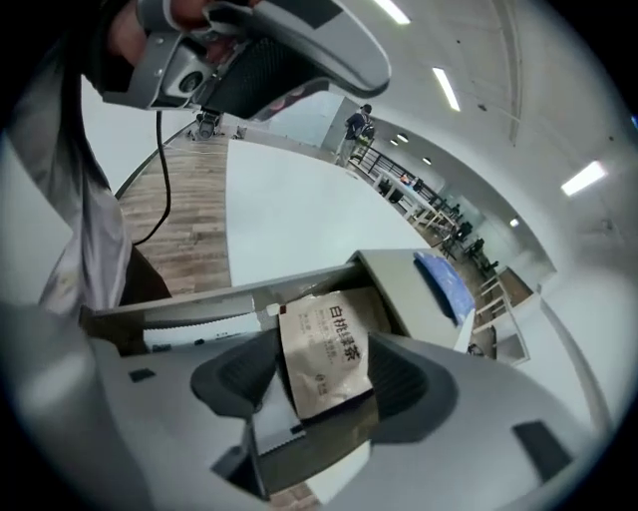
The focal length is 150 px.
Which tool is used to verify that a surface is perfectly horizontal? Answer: A spirit level
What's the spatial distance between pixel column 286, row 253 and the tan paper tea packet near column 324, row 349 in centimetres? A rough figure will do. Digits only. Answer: 12
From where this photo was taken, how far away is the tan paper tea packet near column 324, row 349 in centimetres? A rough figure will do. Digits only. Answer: 10
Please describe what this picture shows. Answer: A fisheye view from a gripper shows its jaws around a tan packet with printed Chinese characters above an open box, with a second gripper device overhead and a large room with a wooden floor in the background.
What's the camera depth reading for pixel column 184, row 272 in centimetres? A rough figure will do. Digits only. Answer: 74
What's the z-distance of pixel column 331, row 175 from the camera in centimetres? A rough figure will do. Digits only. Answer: 49
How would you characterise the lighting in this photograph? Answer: The scene is lit brightly by white ceiling lights.
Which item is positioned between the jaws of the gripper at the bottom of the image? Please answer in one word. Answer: Packet
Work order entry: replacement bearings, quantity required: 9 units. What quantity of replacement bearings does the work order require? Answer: The work order requires 9 units.
